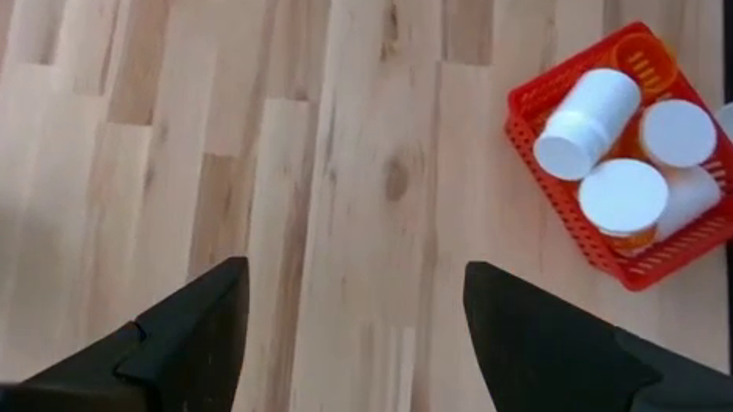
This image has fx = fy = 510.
[request] What is the projected distance from the fingertips to the basket seen at (690,233) along the approach direction?
[reply] 214 mm
[request] Work out how far the gripper fingertips are from the pill bottles seen at (624,197).
[reply] 251 mm
[request] Left or right: where is the basket seen at (690,233) relative to the jaws?
[reply] right
